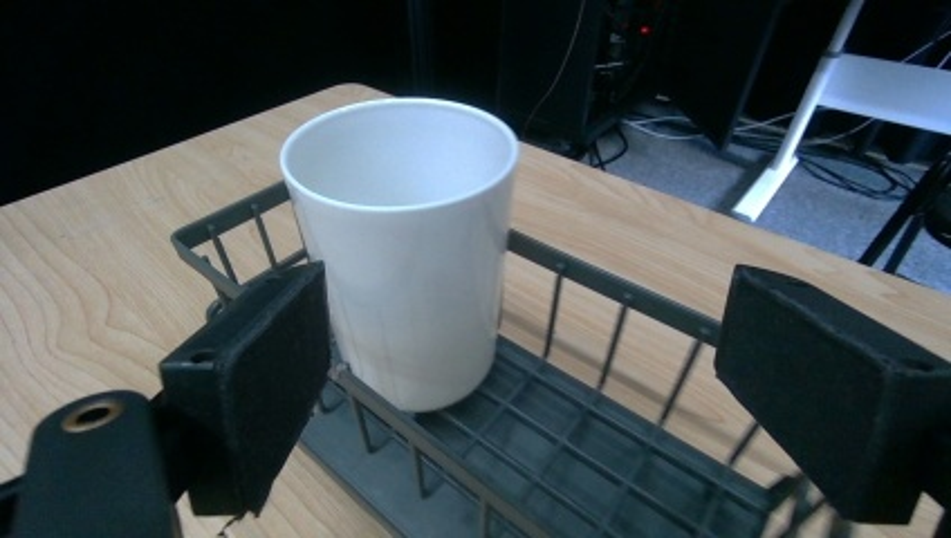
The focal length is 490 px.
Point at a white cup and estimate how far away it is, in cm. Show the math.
Pixel: (398, 164)
Endpoints: (381, 100), (473, 386)
Apparent size = sqrt((473 - 381)**2 + (386 - 100)**2) = 300 px
Physical size ~ 11.4 cm
Distance from the camera = focal length * physical size / apparent size = 490 * 11.4 / 300 = 18.6 cm
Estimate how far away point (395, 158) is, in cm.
18.8
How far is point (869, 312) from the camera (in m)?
0.30
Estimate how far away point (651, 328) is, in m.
0.29
